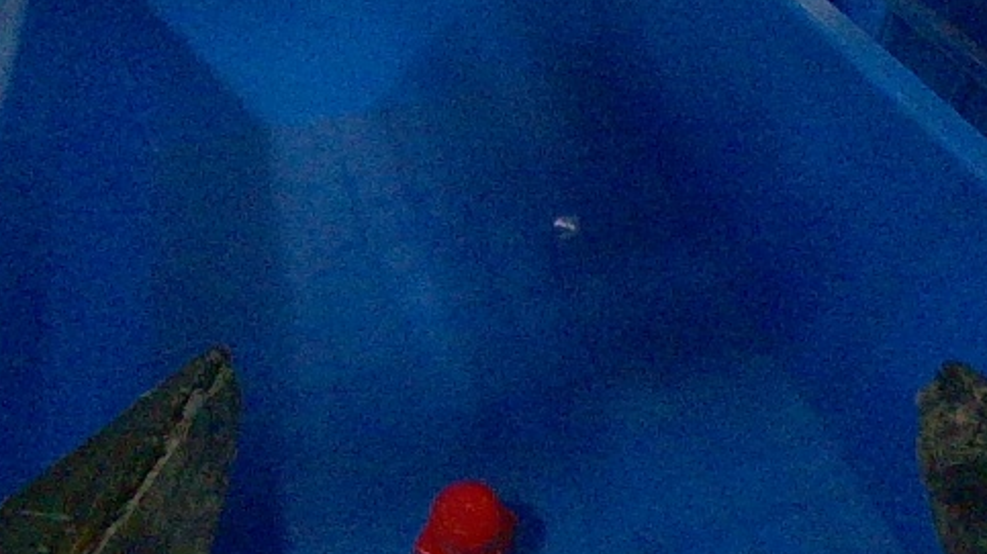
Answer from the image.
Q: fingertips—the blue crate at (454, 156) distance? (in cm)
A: 44.2
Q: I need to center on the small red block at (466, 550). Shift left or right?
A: left
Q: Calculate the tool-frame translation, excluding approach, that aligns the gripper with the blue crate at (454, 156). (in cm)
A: 5.1 left, 18.0 down
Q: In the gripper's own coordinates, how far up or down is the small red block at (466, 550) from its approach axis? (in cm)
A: 19.5 down
